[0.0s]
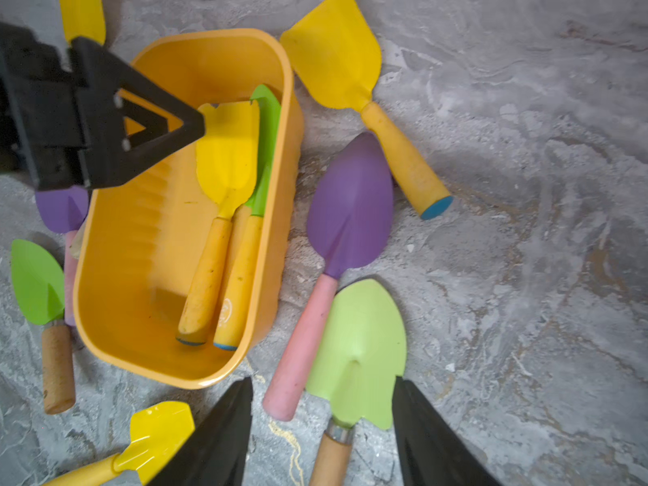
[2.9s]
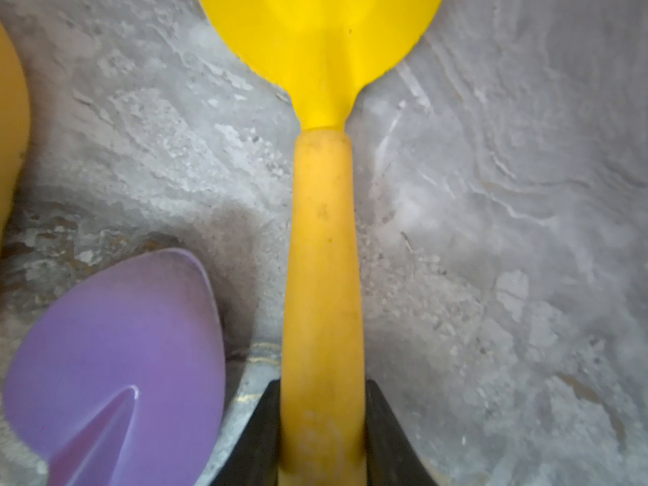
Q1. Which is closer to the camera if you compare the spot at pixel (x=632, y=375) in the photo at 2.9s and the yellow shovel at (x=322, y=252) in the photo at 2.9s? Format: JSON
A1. {"value": "yellow shovel at (x=322, y=252) in the photo at 2.9s"}

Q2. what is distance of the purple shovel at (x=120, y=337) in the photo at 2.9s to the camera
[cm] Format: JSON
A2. {"value_cm": 8.6}

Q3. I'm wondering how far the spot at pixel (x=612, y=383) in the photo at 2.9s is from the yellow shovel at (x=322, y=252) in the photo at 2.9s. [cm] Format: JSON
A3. {"value_cm": 11.8}

